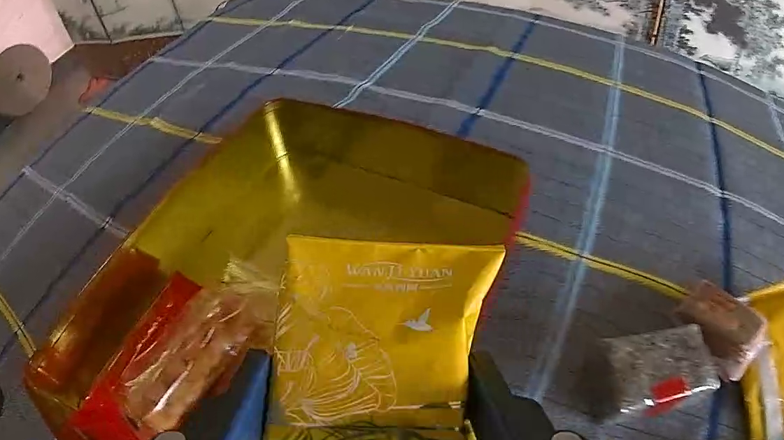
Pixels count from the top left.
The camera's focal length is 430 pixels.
width of the yellow packet at (376, 323) (mm)? 53 mm
How far away from the viewer does the yellow packet at (376, 323) sit (mm)? 113 mm
